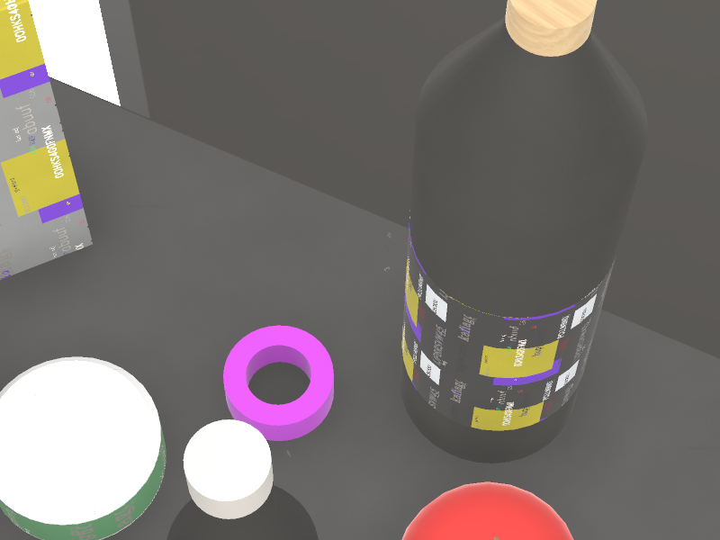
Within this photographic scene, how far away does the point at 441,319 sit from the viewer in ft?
2.385

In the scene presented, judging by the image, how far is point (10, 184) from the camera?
2.676 feet

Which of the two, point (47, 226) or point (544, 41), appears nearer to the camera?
point (544, 41)

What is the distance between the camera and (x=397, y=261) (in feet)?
2.917

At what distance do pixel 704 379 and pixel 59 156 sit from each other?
0.334 m

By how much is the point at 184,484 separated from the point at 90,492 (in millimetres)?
56

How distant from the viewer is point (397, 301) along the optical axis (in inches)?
34.56

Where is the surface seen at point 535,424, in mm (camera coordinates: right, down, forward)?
(82, 72, 804)

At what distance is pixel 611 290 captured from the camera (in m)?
1.282

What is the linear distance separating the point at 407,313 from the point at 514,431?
8.1 cm

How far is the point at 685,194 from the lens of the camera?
113.7cm

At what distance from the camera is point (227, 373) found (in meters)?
0.837

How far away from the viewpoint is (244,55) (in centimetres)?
124.4

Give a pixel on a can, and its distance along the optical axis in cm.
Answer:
(78,449), 80.0 cm

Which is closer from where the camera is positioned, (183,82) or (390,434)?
(390,434)

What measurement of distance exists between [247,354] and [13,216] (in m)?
0.132

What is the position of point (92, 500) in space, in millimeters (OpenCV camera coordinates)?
(-122, 106, 788)

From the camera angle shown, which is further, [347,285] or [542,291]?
[347,285]
